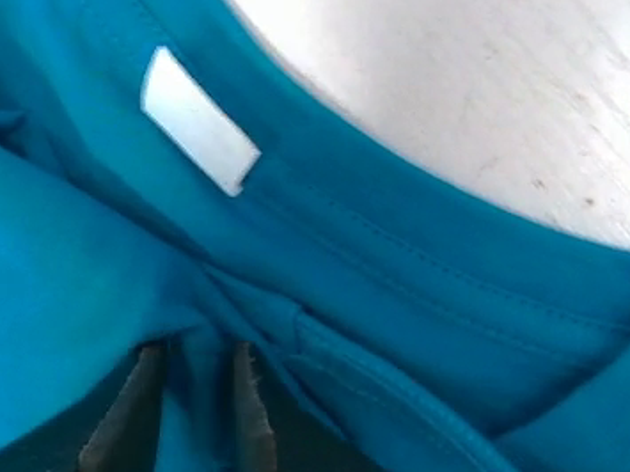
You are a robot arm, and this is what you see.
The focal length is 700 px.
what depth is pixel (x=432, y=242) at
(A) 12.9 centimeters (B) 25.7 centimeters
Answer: A
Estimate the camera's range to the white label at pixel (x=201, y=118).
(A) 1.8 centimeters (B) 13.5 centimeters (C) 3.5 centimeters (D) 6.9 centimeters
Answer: B
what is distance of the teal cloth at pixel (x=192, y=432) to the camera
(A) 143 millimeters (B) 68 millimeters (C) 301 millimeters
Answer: A
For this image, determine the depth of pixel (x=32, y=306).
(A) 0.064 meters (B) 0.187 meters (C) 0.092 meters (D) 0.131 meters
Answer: D
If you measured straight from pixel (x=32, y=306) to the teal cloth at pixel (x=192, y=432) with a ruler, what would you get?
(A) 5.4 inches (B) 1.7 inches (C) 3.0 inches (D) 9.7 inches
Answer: B
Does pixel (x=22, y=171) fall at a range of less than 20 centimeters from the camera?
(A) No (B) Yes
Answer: B
